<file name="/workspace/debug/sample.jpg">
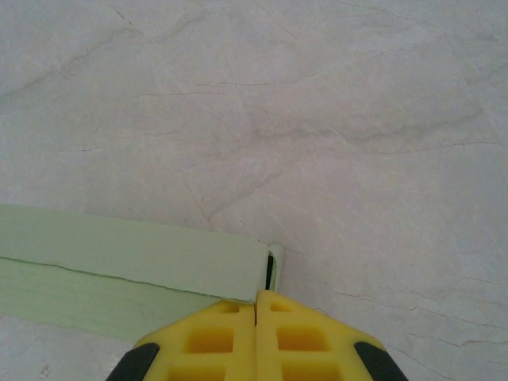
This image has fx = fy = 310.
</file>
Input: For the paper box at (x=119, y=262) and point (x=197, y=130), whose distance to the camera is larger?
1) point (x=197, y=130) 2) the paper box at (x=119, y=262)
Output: 1
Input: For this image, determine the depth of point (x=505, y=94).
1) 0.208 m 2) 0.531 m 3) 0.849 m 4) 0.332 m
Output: 1
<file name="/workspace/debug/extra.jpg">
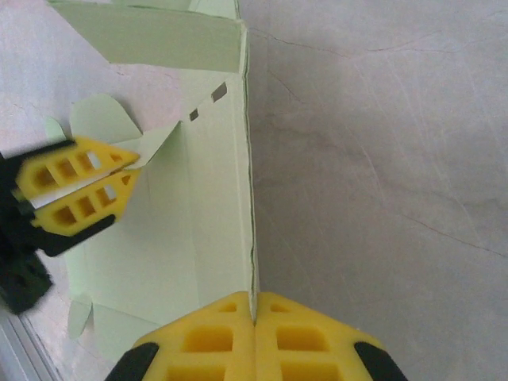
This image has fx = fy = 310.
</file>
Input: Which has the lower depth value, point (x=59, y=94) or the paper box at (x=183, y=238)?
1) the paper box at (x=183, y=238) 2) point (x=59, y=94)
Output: 1
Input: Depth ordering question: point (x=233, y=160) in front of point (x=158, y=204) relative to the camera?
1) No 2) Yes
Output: 2
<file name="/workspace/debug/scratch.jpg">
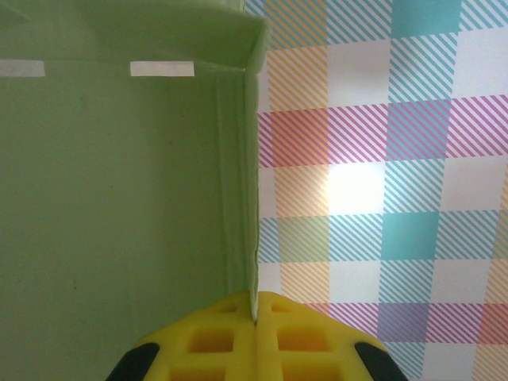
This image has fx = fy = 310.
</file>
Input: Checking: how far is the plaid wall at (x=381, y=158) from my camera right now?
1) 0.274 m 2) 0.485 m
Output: 2
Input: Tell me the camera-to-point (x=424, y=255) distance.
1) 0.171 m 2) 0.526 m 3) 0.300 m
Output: 2
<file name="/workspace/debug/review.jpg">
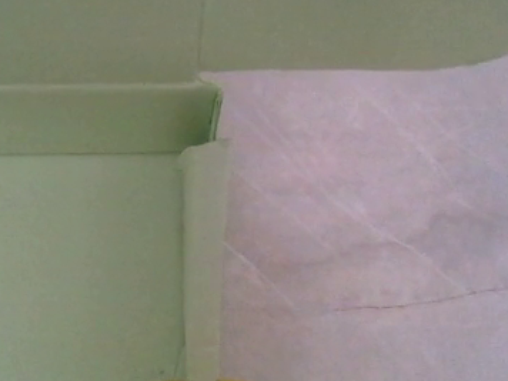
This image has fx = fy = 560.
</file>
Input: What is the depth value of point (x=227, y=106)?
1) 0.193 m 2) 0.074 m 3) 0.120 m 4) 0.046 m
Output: 3
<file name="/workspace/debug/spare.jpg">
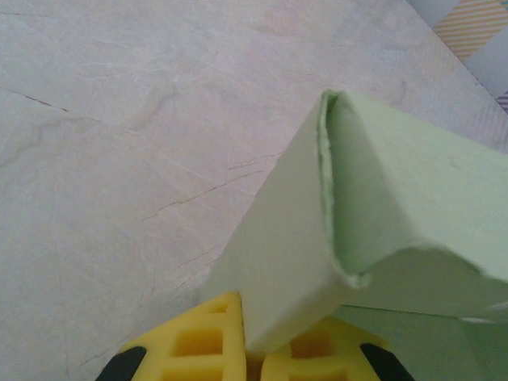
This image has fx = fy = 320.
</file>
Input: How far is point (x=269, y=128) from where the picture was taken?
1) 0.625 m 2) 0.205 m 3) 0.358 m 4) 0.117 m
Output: 2
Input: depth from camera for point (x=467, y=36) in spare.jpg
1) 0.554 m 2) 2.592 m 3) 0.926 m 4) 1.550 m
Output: 1
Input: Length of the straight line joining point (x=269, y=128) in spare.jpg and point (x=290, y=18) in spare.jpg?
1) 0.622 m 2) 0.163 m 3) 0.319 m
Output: 2
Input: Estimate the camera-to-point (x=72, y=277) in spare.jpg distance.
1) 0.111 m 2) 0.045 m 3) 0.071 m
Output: 1
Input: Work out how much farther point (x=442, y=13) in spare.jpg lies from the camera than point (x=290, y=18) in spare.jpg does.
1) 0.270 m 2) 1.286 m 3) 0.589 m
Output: 1
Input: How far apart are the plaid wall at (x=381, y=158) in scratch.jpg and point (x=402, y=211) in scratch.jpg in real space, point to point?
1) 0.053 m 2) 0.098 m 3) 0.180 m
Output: 2
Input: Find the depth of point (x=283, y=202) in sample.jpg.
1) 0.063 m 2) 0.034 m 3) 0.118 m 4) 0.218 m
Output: 4
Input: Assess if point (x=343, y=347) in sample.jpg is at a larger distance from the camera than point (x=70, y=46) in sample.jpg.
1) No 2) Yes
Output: 1
